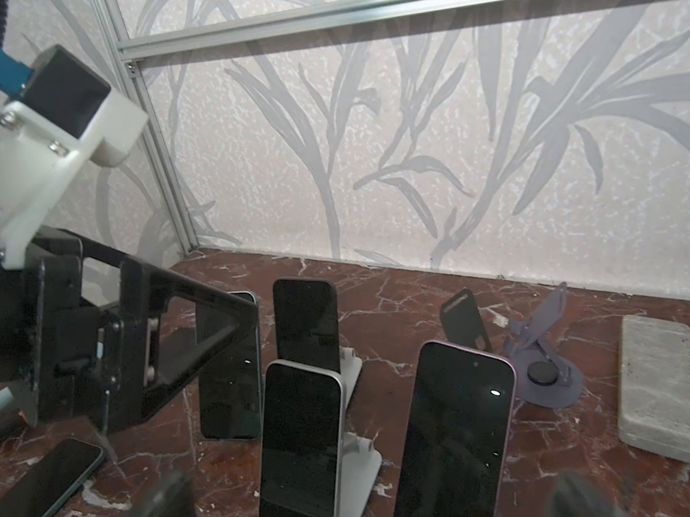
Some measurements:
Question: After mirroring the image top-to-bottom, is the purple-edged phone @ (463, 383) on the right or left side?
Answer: Right

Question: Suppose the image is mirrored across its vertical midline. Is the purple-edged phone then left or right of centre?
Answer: Left

